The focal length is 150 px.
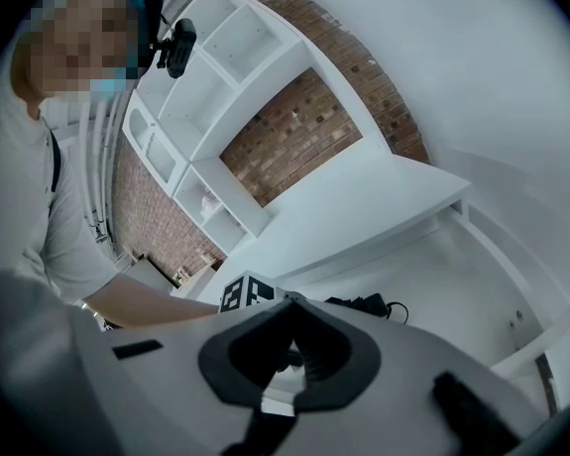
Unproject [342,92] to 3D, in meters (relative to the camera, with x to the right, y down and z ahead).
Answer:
(0.215, -0.519, 0.426)

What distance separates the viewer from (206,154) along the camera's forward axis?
27.62 inches

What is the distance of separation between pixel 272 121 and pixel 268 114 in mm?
47

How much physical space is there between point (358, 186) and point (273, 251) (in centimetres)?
35.6

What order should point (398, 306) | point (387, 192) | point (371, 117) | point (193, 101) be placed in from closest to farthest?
point (398, 306) → point (387, 192) → point (371, 117) → point (193, 101)

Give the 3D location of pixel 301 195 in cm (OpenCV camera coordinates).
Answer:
(9.3, -17.9, 81.2)

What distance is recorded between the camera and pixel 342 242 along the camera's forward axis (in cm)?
28.1

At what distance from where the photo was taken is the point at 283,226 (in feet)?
2.113

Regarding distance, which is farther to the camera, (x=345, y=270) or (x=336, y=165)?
(x=336, y=165)

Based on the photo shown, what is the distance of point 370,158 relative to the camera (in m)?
0.531

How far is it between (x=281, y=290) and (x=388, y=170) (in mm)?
430

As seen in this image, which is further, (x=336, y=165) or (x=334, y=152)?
(x=334, y=152)

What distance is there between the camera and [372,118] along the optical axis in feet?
1.251

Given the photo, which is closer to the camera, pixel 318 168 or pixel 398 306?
pixel 398 306

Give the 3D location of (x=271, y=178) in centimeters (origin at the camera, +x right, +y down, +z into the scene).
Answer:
(-9.1, -31.5, 93.1)

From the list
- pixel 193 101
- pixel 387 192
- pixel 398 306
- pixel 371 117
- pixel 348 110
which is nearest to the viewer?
pixel 398 306

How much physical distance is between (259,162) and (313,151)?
0.343m

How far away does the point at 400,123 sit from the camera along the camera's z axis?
22.63 inches

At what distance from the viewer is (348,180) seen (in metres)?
0.519

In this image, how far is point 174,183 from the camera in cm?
71.9

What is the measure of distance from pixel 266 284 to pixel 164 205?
165.7 cm

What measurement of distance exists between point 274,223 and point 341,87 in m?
0.668

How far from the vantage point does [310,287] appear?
0.436 m
